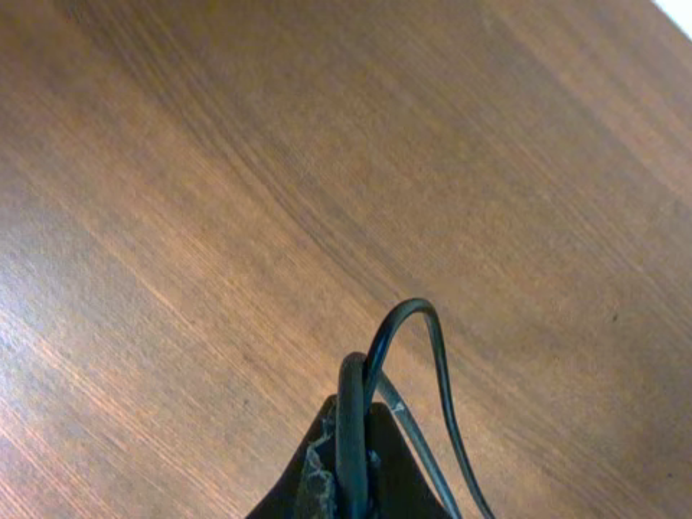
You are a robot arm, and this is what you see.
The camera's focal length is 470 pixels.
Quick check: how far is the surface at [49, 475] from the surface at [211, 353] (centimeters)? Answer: about 12.4 cm
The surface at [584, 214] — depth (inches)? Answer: about 15.9 in
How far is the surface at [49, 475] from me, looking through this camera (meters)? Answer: about 0.311 m
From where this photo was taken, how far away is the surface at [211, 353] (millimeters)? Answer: about 337 mm
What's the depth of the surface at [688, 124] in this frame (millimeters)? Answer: about 438 mm
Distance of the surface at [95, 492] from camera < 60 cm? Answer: yes
